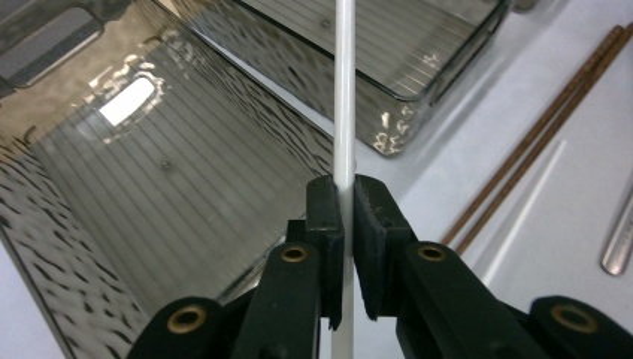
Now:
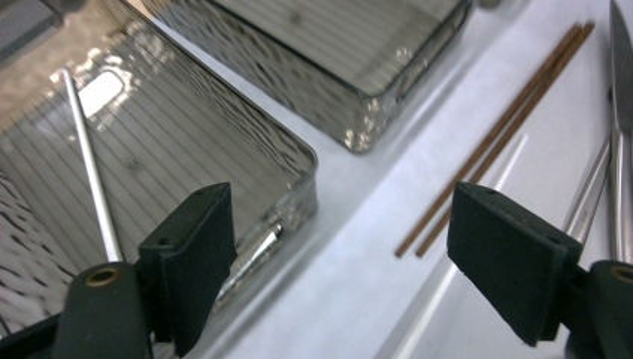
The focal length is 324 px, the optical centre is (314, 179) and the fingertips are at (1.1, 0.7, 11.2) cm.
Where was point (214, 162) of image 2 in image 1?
[244, 164]
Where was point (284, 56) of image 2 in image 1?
[319, 60]
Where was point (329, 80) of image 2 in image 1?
[365, 83]
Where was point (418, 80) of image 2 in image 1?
[451, 84]
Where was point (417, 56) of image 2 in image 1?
[453, 60]
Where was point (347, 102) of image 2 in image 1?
[381, 106]
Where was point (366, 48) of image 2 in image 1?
[396, 52]
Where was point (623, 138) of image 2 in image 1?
out of view
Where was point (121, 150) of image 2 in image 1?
[155, 152]
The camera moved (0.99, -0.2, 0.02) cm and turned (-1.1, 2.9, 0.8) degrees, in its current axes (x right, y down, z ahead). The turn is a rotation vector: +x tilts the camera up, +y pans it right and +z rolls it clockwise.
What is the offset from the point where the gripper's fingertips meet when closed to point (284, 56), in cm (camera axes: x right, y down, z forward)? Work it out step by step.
Same point in image 1: (319, 60)
Lens distortion: small
With the camera's turn undone = (319, 60) rotated by (1.1, -2.9, -0.8) degrees = (301, 53)
Shift in x = 301 - 284 = 17 px
Pixels from centre = 301 - 314 = -13 px
Depth = (focal length * move right - pixels from centre * move ahead) / shift = (324 * 0.99 - (-13) * 0.02) / 17 = (320.76 - (-0.26)) / 17 = 321.02 / 17 = 18.9 cm
Right of the camera = (x - centre x) * depth / focal length = (284 - 314) * 18.9 / 324 = -1.8 cm
Down from the camera = (y - centre y) * depth / focal length = (56 - 179) * 18.9 / 324 = -7.2 cm
From the fingertips = (right, down, depth) - fingertips = (-1.8, -7.2, 18.9) - (1.1, 0.7, 11.2) = (-2.9, -7.9, 7.7) cm
Between the fingers? no
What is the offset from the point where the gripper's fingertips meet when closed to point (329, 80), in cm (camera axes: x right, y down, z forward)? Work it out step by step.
Same point in image 1: (365, 83)
Lens distortion: small
With the camera's turn undone = (365, 83) rotated by (1.1, -2.9, -0.8) degrees = (347, 76)
Shift in x = 347 - 329 = 18 px
Pixels from centre = 347 - 314 = 33 px
Depth = (focal length * move right - pixels from centre * move ahead) / shift = (324 * 0.99 - 33 * 0.02) / 18 = (320.76 - 0.66) / 18 = 320.1 / 18 = 17.8 cm
Right of the camera = (x - centre x) * depth / focal length = (329 - 314) * 17.8 / 324 = 0.8 cm
Down from the camera = (y - centre y) * depth / focal length = (80 - 179) * 17.8 / 324 = -5.4 cm
From the fingertips = (right, down, depth) - fingertips = (0.8, -5.4, 17.8) - (1.1, 0.7, 11.2) = (-0.3, -6.1, 6.6) cm
Between the fingers? no
